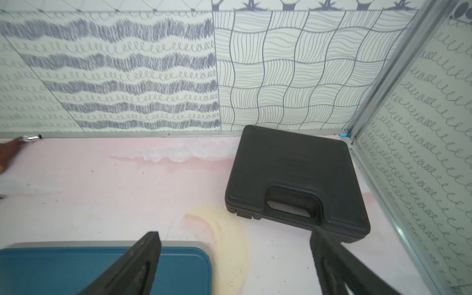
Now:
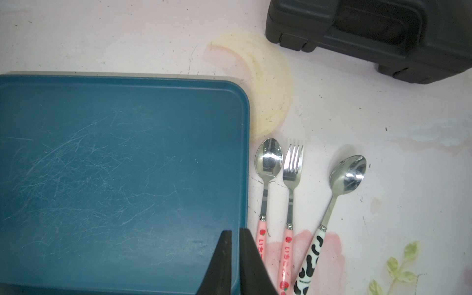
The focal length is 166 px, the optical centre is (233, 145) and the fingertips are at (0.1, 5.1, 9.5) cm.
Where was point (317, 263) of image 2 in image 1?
out of view
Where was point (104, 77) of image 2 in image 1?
[94, 247]
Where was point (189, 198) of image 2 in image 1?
out of view
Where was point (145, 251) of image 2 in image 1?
out of view
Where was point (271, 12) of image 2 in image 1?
[225, 200]
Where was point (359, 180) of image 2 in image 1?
out of view
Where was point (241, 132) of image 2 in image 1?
out of view
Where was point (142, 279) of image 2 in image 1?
out of view
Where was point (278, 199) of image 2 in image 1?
out of view
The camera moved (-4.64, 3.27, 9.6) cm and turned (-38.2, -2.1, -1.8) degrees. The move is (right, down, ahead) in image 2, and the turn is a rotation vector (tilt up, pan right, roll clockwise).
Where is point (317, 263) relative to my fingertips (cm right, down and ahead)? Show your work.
Same point in image 1: out of view, so can't triangulate
Estimated depth ≈ 21.5 cm
Right of the camera ≈ 11.0 cm
Down from the camera ≈ 14.4 cm
From the fingertips = (right, down, depth) - fingertips = (11.0, 14.4, 21.5) - (0.1, 5.1, 9.5) = (10.9, 9.3, 12.0) cm
Would the fingertips close on that exact spot? no
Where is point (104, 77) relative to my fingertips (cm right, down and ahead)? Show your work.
Same point in image 1: (94, 247)
Lens distortion: small, but non-square pixels can throw off triangulation
Estimated depth ≈ 22.9 cm
Right of the camera ≈ -17.9 cm
Down from the camera ≈ -8.8 cm
From the fingertips = (right, down, depth) - fingertips = (-17.9, -8.8, 22.9) - (0.1, 5.1, 9.5) = (-18.0, -13.9, 13.4) cm
Would the fingertips close on that exact spot? no
